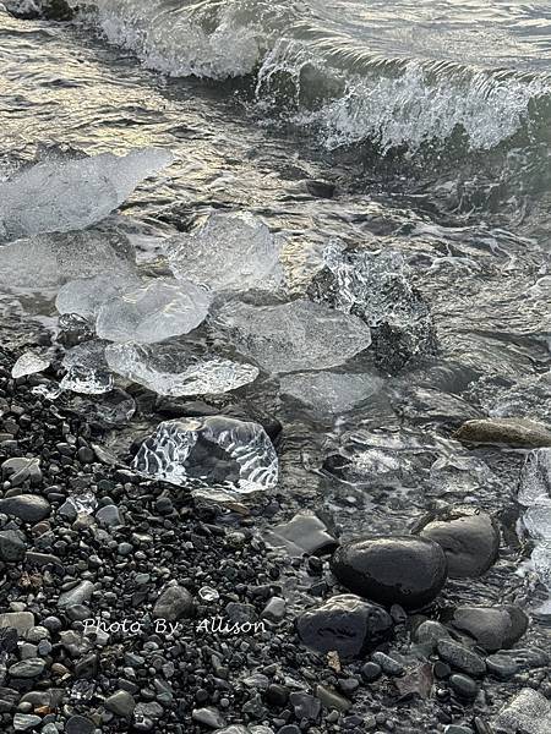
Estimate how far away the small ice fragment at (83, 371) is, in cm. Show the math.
Opposite edges: (58, 385), (113, 385)
Actual size ~ 22.6 cm
Size in pixels = 113 - 58 = 55 px
Focal length ~ 970 px
Distance from the camera = focal length * actual size / size in pixels = 970 * 22.6 / 55 = 398.6 cm
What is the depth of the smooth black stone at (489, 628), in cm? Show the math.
Opposite edges: (450, 624), (528, 622)
Actual size ~ 22.1 cm
Size in pixels = sqrt((528 - 450)**2 + (624 - 622)**2) = 78 px
Distance from the camera = focal length * actual size / size in pixels = 970 * 22.1 / 78 = 274.8 cm
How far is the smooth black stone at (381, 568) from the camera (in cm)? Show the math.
Opposite edges: (331, 571), (446, 571)
Actual size ~ 33.7 cm
Size in pixels = 446 - 331 = 115 px
Distance from the camera = focal length * actual size / size in pixels = 970 * 33.7 / 115 = 284.3 cm
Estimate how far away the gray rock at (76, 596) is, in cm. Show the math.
Opposite edges: (59, 607), (94, 585)
Actual size ~ 11.7 cm
Size in pixels = sqrt((94 - 59)**2 + (607 - 585)**2) = 41 px
Distance from the camera = focal length * actual size / size in pixels = 970 * 11.7 / 41 = 276.8 cm
